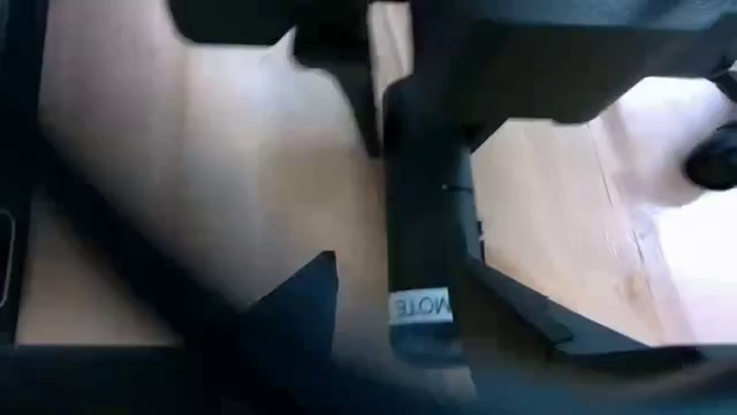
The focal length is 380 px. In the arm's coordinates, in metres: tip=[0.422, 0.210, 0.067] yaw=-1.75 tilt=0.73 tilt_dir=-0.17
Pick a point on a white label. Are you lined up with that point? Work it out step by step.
White label: pixel (419, 306)
Spot straight below the gripper: (395, 293)
Gap right in the picture ≈ 0.008 m
Gap up in the picture ≈ -0.006 m
Picture right, in the arm's axes = (cos(yaw), sin(yaw)) = (cos(-1.75), sin(-1.75)) = (-0.178, -0.984)
Picture up, in the arm's axes = (-sin(yaw), cos(yaw)) = (0.984, -0.178)
Move = gap right * picture right + gap up * picture up = 0.008 * (-0.178, -0.984) + (-0.006) * (0.984, -0.178) = (-0.007, -0.007) m
New position = tip + move = (0.422, 0.210) + (-0.007, -0.007) = (0.415, 0.203) m
Distance to move = sqrt((-0.007)^2 + (-0.007)^2) = 0.010 m
Lined up (within 0.02 m)? 0.010 < 0.02, so yes
